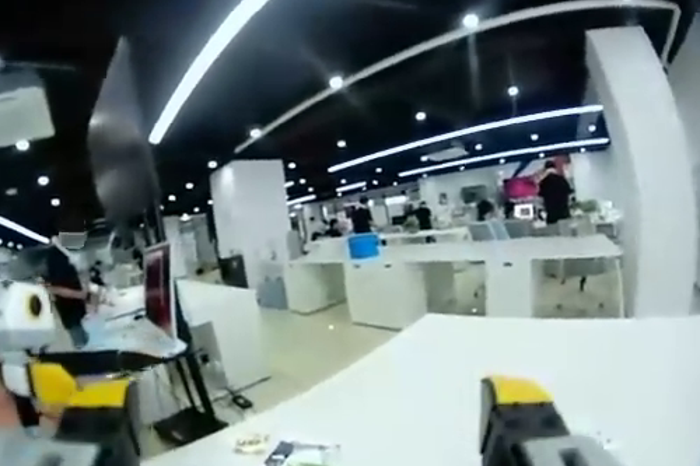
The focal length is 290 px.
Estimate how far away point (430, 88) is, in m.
3.09
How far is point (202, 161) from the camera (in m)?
4.68
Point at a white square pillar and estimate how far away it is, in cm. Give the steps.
Position in the image: (249, 207)
Endpoints: (245, 160), (259, 283)
Size in the image = sqrt((259 - 245)**2 + (283 - 160)**2) = 124 px
Real size ~ 211.9 cm
Depth = focal length * real size / size in the image = 290 * 211.9 / 124 = 495.6 cm
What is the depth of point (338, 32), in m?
2.04
